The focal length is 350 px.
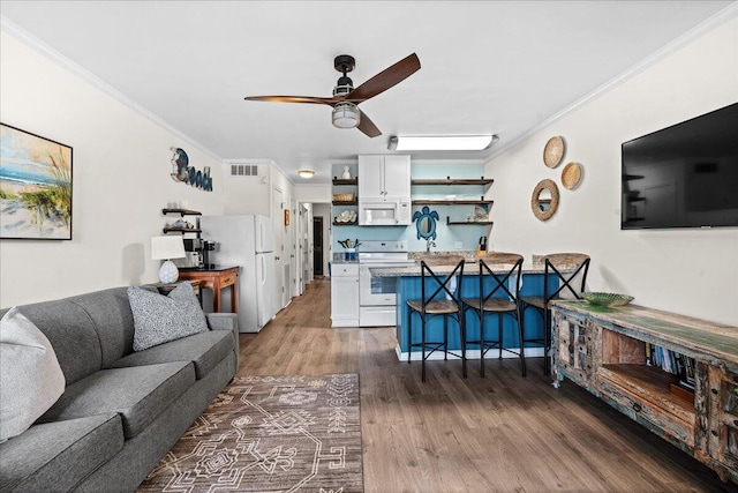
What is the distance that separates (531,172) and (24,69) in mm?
4677

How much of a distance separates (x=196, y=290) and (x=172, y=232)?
803mm

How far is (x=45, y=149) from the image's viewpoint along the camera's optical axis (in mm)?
2334

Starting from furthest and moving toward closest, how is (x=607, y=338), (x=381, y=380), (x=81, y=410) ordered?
(x=381, y=380) → (x=607, y=338) → (x=81, y=410)

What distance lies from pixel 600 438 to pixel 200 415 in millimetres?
2601

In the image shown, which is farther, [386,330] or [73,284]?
[386,330]

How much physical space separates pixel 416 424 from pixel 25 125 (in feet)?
10.4

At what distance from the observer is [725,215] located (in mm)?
1966

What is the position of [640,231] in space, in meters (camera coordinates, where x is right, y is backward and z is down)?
(2.06, -2.65, -0.11)

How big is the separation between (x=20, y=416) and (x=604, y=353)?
10.3ft

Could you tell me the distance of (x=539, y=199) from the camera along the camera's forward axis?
13.4ft

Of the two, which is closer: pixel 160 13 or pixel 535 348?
pixel 160 13

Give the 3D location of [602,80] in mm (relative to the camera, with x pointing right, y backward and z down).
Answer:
(1934, -2896, -1375)

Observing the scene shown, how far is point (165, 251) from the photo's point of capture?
332cm

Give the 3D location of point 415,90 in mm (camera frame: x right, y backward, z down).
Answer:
(409, -3064, -1364)

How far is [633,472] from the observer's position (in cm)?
183

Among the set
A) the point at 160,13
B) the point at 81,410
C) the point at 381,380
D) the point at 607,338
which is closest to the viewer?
the point at 81,410

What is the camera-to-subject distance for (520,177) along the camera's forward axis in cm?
458

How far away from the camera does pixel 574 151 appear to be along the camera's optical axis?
346cm

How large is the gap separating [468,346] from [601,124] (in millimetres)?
2397

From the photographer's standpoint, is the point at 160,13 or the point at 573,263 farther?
the point at 573,263

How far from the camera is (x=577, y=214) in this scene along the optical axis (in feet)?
11.2

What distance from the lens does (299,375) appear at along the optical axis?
318 cm
